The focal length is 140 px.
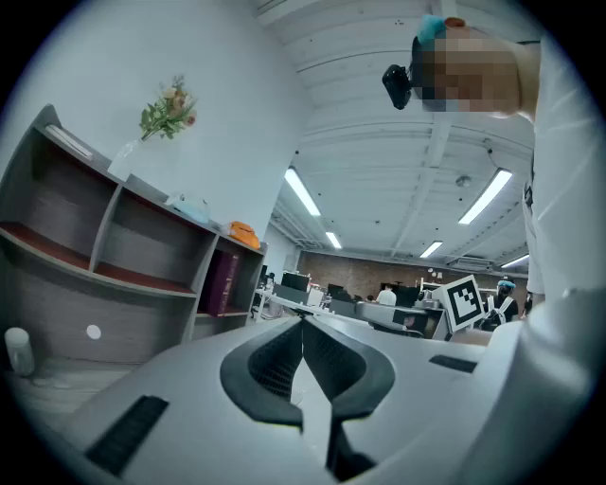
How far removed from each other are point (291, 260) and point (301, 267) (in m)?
0.66

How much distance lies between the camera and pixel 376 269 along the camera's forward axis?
4708 mm

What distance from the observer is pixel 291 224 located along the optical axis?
4.37 metres

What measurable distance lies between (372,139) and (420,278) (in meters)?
4.90

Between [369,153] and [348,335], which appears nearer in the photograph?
[348,335]

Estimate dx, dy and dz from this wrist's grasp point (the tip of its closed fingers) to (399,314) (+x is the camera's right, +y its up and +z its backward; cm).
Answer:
(12.5, -4.6, -5.5)

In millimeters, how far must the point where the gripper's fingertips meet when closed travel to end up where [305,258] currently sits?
5474

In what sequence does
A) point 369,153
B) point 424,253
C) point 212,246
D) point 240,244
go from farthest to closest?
1. point 424,253
2. point 369,153
3. point 240,244
4. point 212,246

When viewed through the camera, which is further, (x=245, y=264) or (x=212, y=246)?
(x=245, y=264)

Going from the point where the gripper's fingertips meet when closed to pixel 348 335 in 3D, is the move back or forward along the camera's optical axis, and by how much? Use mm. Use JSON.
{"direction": "back", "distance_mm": 35}

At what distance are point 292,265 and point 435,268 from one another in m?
5.14

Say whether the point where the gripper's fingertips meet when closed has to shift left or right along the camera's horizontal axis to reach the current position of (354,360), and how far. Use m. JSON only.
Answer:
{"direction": "right", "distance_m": 0.017}

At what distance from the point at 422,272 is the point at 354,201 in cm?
392.0

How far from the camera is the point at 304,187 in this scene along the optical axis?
1980 mm

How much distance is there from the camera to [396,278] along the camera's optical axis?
440.1 cm

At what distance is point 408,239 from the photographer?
346.2 centimetres

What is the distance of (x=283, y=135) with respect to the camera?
0.85 meters

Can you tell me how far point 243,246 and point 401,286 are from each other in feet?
17.70

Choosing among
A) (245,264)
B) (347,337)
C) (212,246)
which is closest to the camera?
(347,337)

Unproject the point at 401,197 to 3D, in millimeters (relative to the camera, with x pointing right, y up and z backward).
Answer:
(1741, 821, -2171)

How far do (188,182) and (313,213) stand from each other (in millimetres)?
2389

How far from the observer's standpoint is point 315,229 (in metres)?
4.49

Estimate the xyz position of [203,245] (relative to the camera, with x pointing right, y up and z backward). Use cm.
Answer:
(-35.1, -0.7, -44.1)

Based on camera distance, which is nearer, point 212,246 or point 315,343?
point 315,343

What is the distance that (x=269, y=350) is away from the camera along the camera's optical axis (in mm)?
69

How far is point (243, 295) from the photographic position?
0.61m

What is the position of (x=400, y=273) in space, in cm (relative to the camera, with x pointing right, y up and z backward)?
(338.4, -103.6, -440.3)
